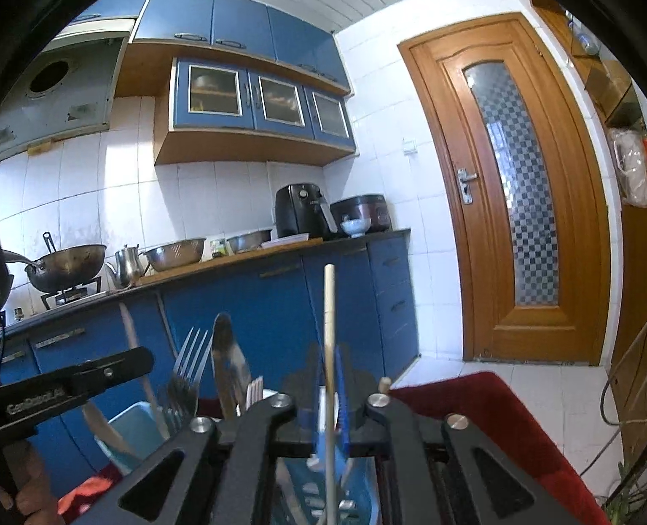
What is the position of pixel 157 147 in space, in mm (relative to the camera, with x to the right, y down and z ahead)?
(-707, -513, 868)

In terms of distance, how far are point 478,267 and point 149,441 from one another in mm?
1399

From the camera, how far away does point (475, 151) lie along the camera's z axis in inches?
41.75

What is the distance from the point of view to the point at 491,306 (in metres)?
1.138

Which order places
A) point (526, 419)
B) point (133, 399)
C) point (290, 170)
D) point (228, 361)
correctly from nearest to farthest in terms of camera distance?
point (228, 361) < point (526, 419) < point (133, 399) < point (290, 170)

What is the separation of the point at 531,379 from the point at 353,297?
3.337ft

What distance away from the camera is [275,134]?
1082mm

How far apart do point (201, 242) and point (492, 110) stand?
4.738 feet

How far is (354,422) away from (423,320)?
1.515 metres

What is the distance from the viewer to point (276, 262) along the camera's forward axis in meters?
0.782

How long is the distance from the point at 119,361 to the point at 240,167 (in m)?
1.345

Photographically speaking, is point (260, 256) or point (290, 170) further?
point (290, 170)

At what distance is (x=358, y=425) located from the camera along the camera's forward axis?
6.9 centimetres

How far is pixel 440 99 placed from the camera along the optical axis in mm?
1103

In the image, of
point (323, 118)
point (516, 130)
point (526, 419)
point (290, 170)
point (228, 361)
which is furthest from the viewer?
point (290, 170)

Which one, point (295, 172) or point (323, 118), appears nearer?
point (323, 118)

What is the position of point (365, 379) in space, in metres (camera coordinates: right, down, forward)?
(0.016, 0.046, 0.094)

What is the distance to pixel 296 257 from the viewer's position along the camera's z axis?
843 millimetres

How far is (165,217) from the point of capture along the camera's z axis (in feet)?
3.225

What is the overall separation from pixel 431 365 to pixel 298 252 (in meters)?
1.086

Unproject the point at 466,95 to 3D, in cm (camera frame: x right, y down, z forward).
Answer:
(74.0, -90.3, 100.2)

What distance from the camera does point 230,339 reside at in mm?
125

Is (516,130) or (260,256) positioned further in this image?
(516,130)
